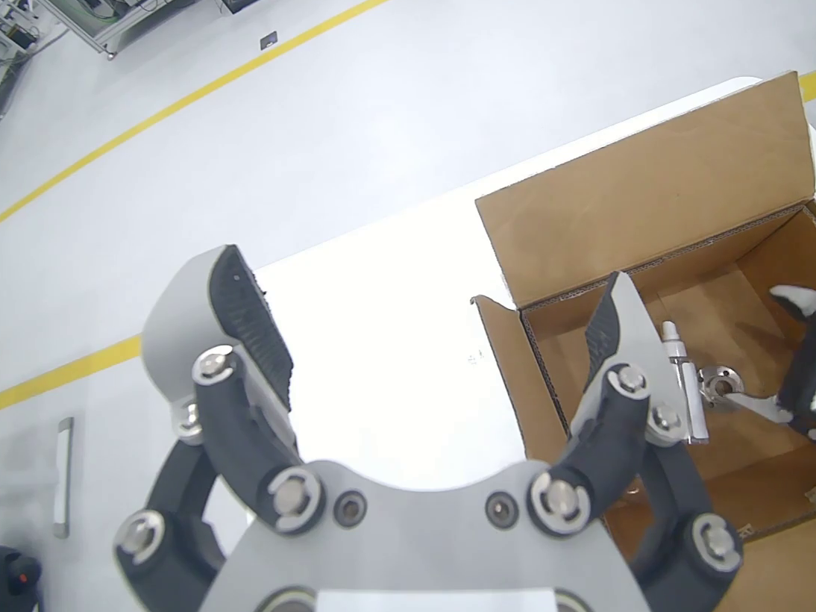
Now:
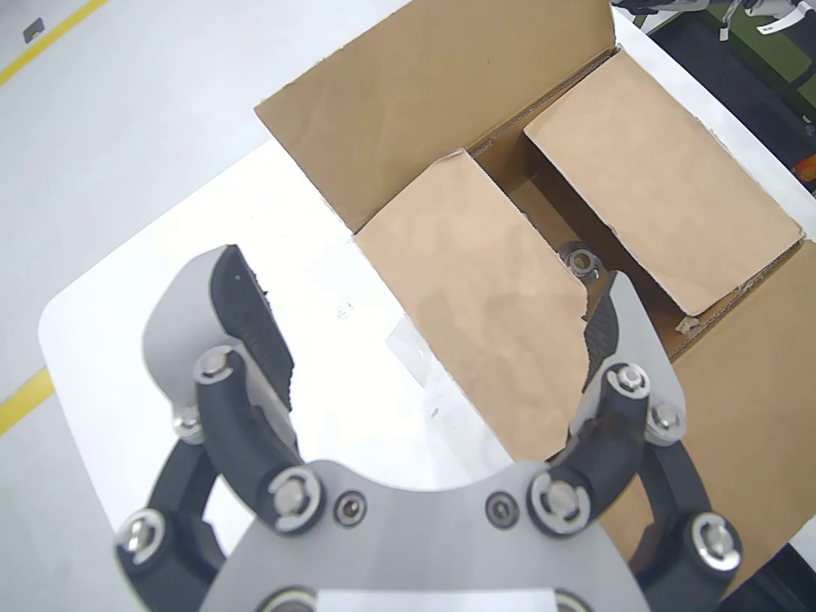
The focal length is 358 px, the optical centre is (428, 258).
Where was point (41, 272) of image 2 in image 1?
[229, 231]
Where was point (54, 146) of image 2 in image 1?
[265, 137]
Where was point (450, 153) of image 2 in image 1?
[618, 267]
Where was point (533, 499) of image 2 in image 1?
on the gripper
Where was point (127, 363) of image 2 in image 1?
[295, 337]
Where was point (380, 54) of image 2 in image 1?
[584, 175]
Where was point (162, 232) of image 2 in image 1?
[347, 244]
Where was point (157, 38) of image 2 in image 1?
[361, 66]
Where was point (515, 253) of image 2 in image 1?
hidden
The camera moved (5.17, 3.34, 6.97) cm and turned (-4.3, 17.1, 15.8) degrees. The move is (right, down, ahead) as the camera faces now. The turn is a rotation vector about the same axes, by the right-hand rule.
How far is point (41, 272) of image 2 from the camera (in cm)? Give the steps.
Match in image 1: (229, 231)
Lens distortion: too large to triangulate
Depth by eye ~ 119.1 cm
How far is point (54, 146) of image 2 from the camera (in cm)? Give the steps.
Match in image 1: (265, 137)
Lens distortion: too large to triangulate
Depth by eye ~ 131.2 cm
